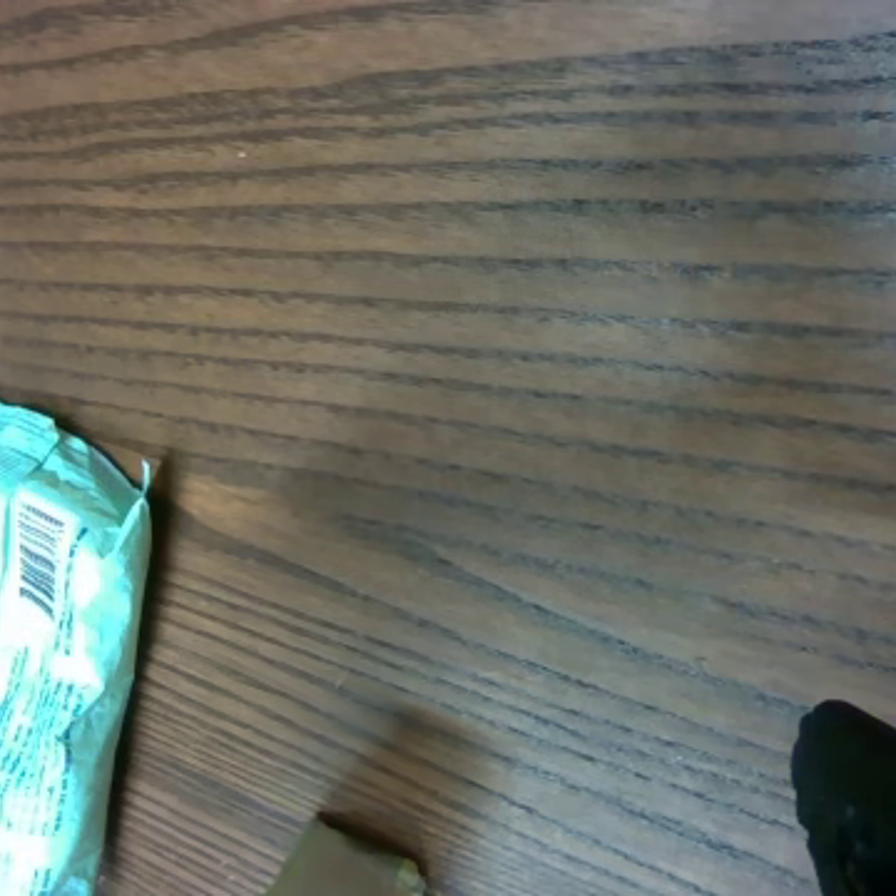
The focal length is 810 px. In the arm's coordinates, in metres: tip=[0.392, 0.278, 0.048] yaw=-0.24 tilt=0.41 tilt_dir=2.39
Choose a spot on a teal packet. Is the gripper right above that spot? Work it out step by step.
Teal packet: at (6, 523)
Going straight down, the gripper lands at: (520, 574)
Error right in the image ≈ -0.104 m
Error up in the image ≈ 0.002 m
Image right, in the arm's axes = (cos(yaw), sin(yaw)) = (cos(-0.24), sin(-0.24)) = (0.971, -0.238)
Image up, in the arm's axes = (-sin(yaw), cos(yaw)) = (0.238, 0.971)
Move = error right × image right + error up × image up = -0.104 × (0.971, -0.238) + 0.002 × (0.238, 0.971) = (-0.101, 0.027) m
Target = tip + move = (0.392, 0.278) + (-0.101, 0.027) = (0.291, 0.305) m
Length of the move = √((-0.101)² + 0.027²) = 0.105 m
Lined up (within 0.02 m)? 0.105 ≥ 0.02, so no
